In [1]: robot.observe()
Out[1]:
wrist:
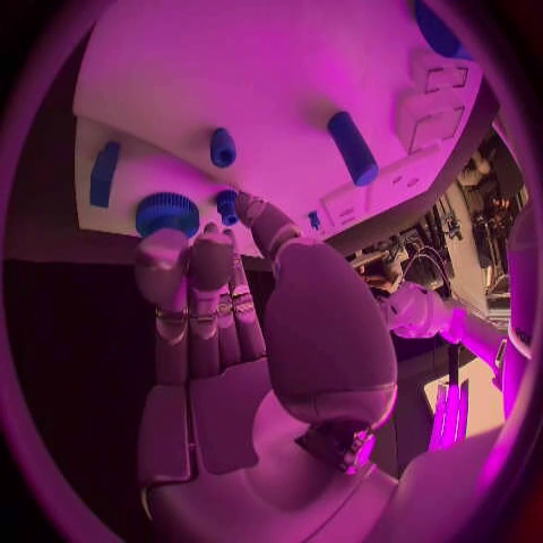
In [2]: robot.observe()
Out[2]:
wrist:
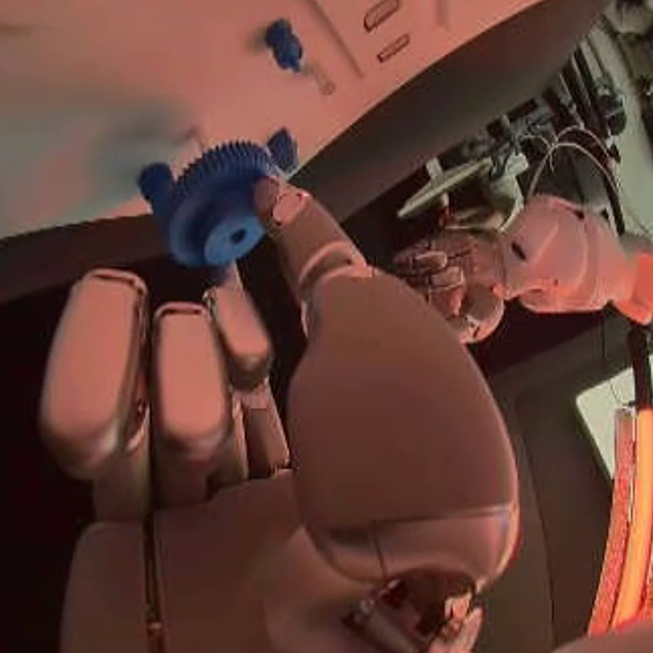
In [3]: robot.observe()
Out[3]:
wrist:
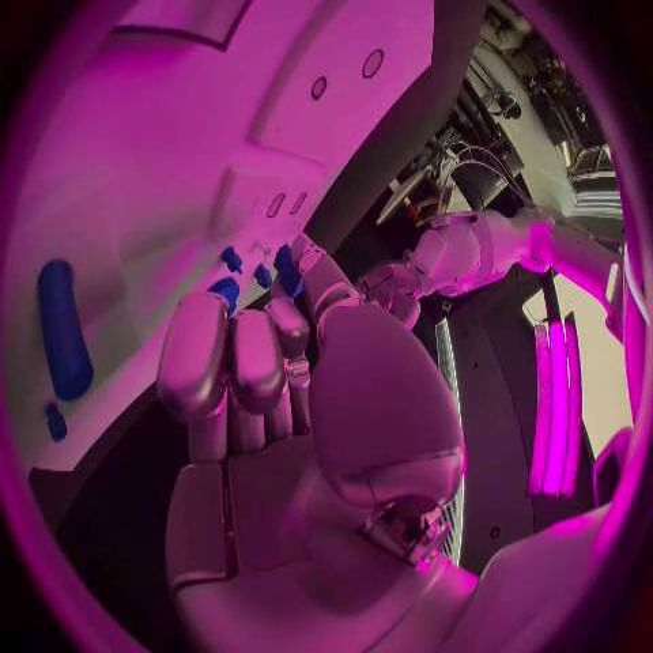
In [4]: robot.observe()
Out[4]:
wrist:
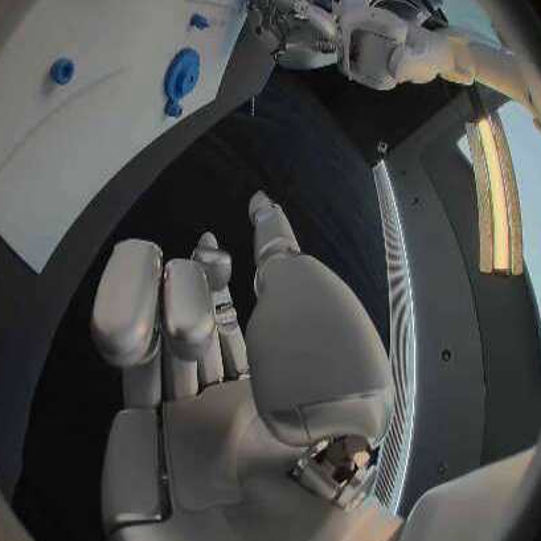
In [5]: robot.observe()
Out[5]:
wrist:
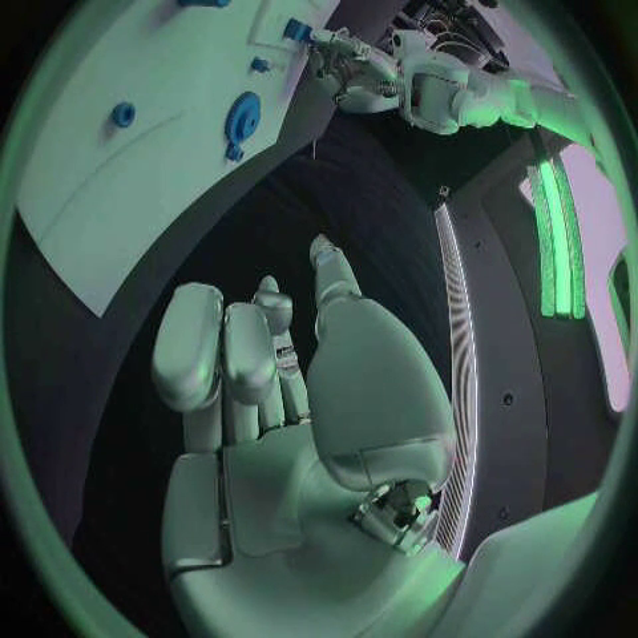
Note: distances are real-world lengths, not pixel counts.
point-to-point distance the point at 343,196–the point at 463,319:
140 cm
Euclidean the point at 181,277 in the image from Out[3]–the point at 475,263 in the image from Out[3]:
35 cm
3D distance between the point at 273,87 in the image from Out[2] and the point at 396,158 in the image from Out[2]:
34 cm
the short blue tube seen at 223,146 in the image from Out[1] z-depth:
6 cm
